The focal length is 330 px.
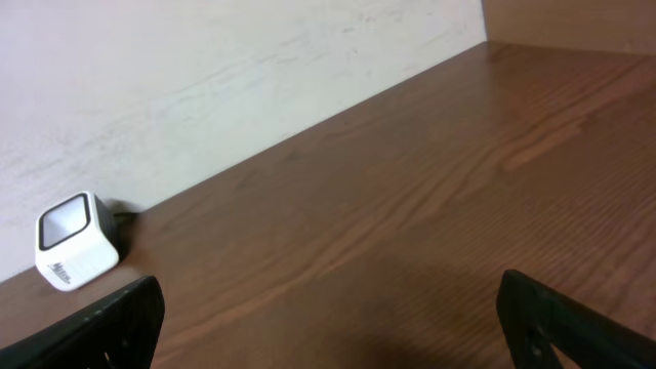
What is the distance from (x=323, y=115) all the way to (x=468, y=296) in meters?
0.442

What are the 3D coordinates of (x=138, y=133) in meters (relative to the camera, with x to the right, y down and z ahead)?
(-0.301, -0.080, 0.534)

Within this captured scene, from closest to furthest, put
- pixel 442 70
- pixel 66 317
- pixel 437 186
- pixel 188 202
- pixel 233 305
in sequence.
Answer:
pixel 233 305, pixel 437 186, pixel 66 317, pixel 188 202, pixel 442 70

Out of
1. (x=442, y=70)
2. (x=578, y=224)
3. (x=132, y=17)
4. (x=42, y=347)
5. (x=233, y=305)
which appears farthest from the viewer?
(x=442, y=70)

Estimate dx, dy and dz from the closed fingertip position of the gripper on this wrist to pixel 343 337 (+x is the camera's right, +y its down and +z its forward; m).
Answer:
(0.015, 0.086, 0.163)

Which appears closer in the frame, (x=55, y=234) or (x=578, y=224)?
(x=578, y=224)

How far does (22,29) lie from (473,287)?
0.616 m

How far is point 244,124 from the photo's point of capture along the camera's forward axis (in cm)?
58.1

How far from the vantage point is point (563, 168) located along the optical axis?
0.317 m

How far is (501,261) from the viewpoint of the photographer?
26.2 cm

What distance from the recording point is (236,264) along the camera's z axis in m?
0.378

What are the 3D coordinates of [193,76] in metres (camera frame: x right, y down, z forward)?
(-0.208, -0.169, 0.523)

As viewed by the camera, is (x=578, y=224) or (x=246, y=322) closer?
(x=578, y=224)

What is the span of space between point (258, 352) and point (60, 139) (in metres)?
0.466

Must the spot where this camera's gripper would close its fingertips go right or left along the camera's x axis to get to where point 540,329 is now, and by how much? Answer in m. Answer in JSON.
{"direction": "right", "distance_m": 0.052}

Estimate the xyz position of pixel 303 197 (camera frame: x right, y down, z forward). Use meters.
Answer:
(-0.028, 0.019, 0.441)

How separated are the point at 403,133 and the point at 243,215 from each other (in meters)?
0.255

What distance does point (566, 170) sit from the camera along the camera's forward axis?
12.35 inches

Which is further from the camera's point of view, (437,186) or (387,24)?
(387,24)

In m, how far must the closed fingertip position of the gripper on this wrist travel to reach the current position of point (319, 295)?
0.216

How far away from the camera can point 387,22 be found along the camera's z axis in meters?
0.583

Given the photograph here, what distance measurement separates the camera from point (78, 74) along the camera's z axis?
47.6cm

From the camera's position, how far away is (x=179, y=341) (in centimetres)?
31.5

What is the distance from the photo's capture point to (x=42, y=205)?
0.536 m

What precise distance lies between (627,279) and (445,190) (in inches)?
6.43

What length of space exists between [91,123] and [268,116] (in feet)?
0.893

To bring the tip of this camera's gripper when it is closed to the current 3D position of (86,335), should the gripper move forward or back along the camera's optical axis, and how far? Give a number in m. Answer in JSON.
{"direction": "back", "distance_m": 0.030}
